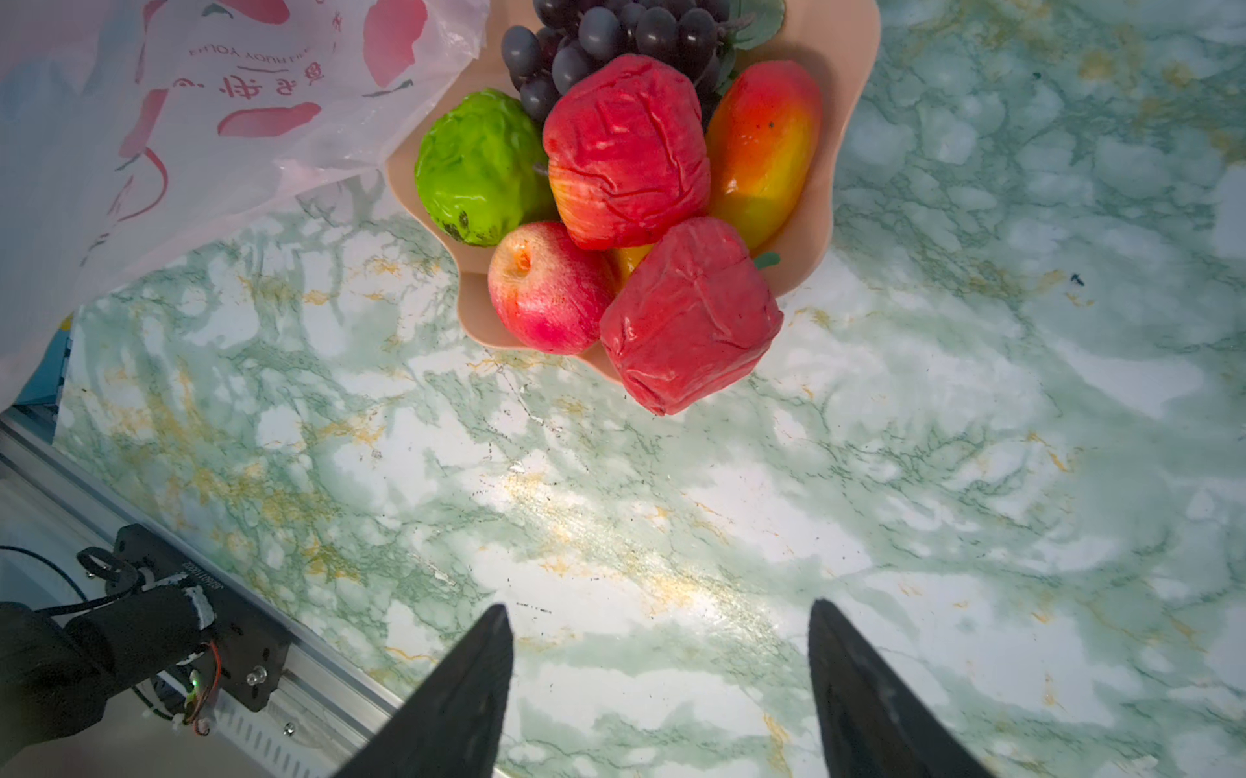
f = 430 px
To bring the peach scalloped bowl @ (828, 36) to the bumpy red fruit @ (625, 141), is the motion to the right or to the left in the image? Left
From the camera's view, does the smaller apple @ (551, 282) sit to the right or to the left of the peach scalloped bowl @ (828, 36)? Left
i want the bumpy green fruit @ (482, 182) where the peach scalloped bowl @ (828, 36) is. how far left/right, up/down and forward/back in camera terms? 160 mm right, 61 mm up and 4 mm back
